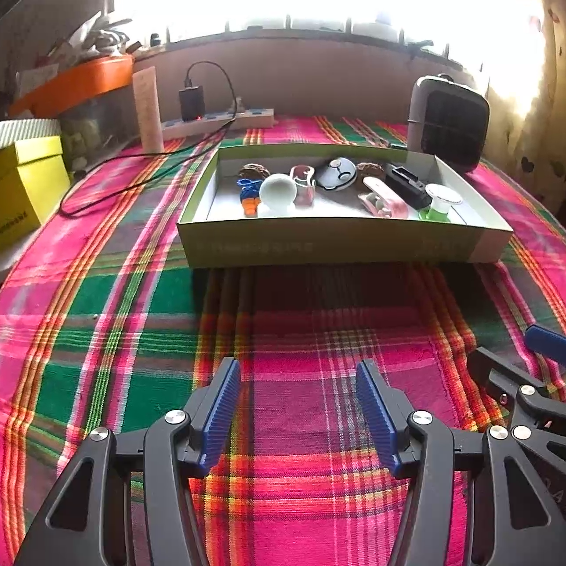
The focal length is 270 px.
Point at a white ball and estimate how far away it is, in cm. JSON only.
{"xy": [277, 190], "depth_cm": 17.3}
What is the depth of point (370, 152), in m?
0.249
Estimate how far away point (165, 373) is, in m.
0.124
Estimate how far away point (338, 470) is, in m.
0.096
